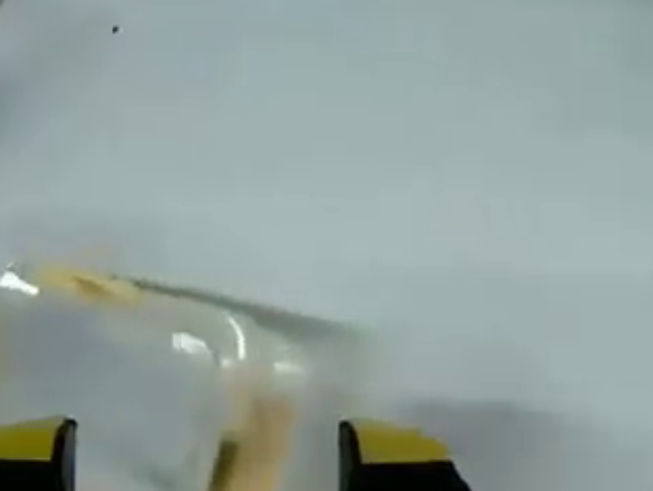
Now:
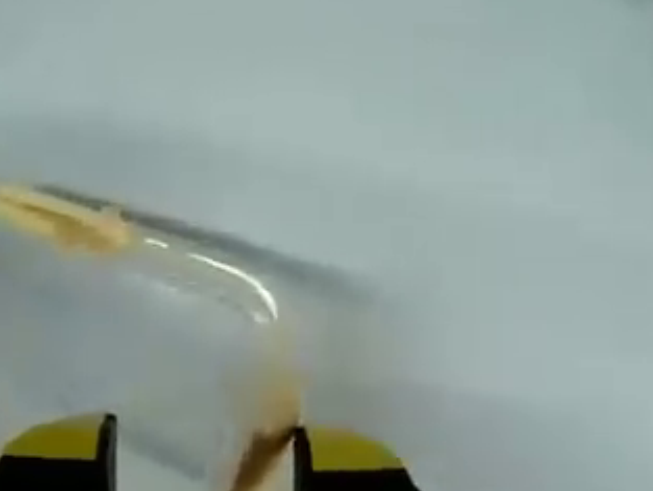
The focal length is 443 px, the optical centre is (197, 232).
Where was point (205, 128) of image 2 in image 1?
[221, 220]
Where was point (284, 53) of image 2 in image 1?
[283, 144]
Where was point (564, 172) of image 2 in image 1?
[556, 203]
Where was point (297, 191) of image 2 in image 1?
[296, 266]
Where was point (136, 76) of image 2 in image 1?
[168, 180]
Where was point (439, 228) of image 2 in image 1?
[427, 284]
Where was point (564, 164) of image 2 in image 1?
[555, 194]
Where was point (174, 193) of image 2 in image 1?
[197, 278]
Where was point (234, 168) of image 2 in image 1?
[245, 252]
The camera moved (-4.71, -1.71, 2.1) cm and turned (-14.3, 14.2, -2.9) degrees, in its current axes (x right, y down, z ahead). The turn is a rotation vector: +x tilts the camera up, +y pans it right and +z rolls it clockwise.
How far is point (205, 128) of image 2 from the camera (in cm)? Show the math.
Same point in image 1: (221, 220)
Lens distortion: small
Without the rotation = (221, 220) rotated by (14.3, -14.2, 2.9) degrees = (112, 103)
Disparity in x = 112 - 205 = -93 px
Pixels from centre = 112 - 197 = -85 px
Depth = (focal length * move right - pixels from centre * move ahead) / disparity = (443 * (-4.71) - (-85) * 2.1) / (-93) = (-2086.53 - (-178.5)) / (-93) = -1908.03 / (-93) = 20.5 cm
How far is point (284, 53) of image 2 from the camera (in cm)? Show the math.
Same point in image 1: (283, 144)
Lens distortion: too large to triangulate
Estimated depth ≈ 19.4 cm
